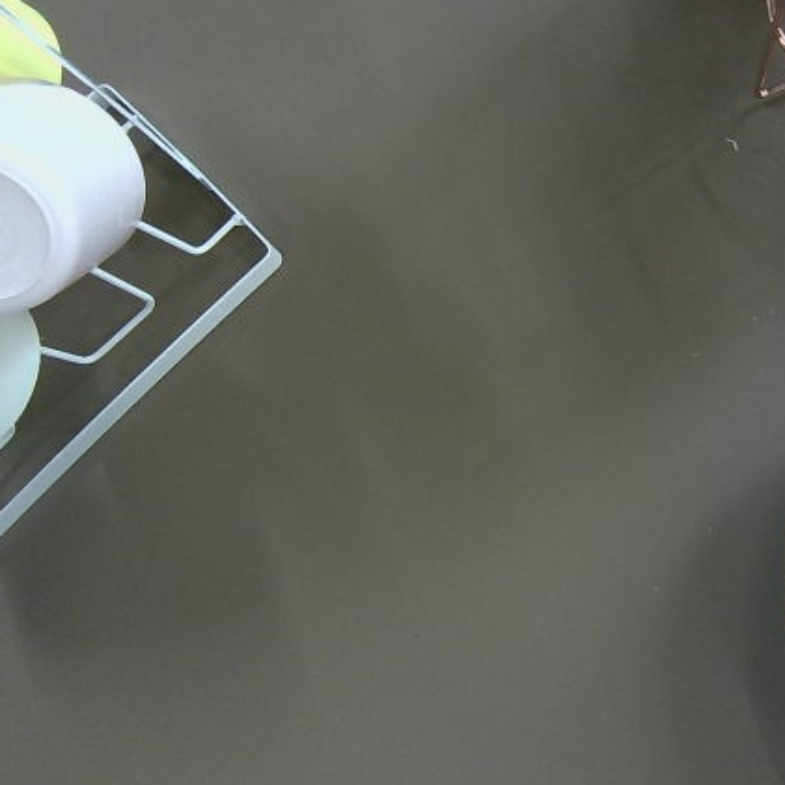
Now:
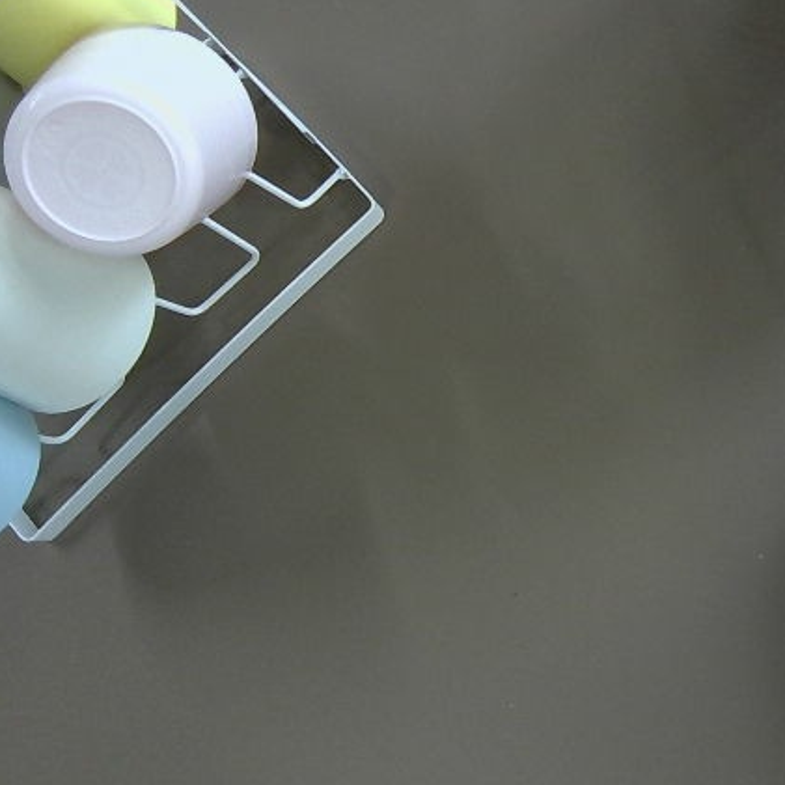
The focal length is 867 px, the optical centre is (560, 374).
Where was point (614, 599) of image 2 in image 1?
[515, 636]
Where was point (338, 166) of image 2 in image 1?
[234, 212]
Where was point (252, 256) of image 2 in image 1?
[147, 303]
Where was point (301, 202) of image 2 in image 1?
[195, 248]
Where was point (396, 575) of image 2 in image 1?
[297, 620]
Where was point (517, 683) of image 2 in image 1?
[420, 724]
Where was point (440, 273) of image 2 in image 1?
[340, 317]
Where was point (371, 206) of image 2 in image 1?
[268, 251]
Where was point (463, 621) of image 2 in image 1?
[365, 665]
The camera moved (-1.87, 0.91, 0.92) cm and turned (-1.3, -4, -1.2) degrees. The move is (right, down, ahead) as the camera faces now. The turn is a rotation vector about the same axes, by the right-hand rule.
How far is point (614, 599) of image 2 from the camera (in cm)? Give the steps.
In image 1: (515, 636)
Lens distortion: small
Corrected for the turn = (515, 636) rotated by (1.3, 4, 1.2) degrees = (570, 614)
Shift in x = 570 − 614 = -44 px
Pixels from centre = 570 − 560 = 10 px
Depth = (focal length × move right − pixels from centre × move ahead) / shift = (867 × (-1.87) − 10 × 0.92) / (-44) = (-1621.29 − 9.2) / (-44) = -1630.49 / (-44) = 37.1 cm
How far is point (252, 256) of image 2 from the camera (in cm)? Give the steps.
In image 1: (147, 303)
Lens distortion: small
Corrected for the turn = (147, 303) rotated by (1.3, 4, 1.2) degrees = (220, 278)
Shift in x = 220 − 252 = -32 px
Pixels from centre = 220 − 560 = -340 px
Depth = (focal length × move right − pixels from centre × move ahead) / shift = (867 × (-1.87) − (-340) × 0.92) / (-32) = (-1621.29 − (-312.8)) / (-32) = -1308.49 / (-32) = 40.9 cm
